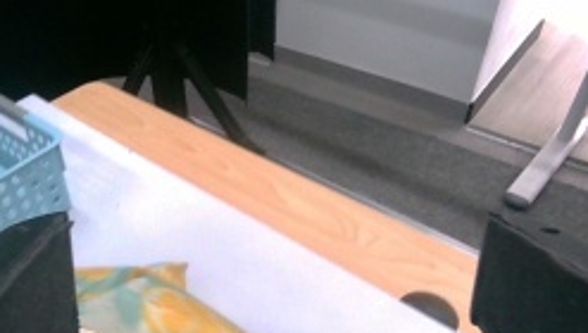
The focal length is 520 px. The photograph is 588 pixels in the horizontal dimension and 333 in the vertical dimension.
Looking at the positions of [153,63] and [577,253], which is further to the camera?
[153,63]

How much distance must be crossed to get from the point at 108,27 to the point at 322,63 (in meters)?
0.823

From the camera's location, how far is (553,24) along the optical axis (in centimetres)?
232.2

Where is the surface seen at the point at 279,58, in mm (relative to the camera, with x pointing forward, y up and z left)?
(2048, 414, 63)

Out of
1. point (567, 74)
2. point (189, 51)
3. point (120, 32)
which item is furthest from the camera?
point (567, 74)

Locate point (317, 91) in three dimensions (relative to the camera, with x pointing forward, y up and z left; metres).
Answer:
(1.889, 0.262, -0.077)

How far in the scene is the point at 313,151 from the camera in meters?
1.619

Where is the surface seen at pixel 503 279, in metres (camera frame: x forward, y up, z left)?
(0.092, -0.020, -0.035)

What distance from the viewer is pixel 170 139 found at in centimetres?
61.2

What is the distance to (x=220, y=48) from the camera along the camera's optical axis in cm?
148.3

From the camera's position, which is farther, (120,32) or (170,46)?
(170,46)

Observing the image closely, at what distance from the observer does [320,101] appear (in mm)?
1835

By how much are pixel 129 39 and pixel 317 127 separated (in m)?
0.644

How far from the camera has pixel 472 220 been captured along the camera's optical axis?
1404 mm

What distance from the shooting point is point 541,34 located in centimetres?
226.4

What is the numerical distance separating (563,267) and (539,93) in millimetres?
2015

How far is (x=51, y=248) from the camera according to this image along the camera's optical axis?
80 mm

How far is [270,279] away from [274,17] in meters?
1.663

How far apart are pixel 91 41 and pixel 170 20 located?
27.9cm

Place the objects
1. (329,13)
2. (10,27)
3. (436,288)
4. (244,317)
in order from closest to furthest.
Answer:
(244,317) < (436,288) < (10,27) < (329,13)

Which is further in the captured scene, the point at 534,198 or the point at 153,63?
the point at 153,63

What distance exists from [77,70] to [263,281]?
43.36 inches

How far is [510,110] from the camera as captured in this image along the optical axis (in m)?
1.814
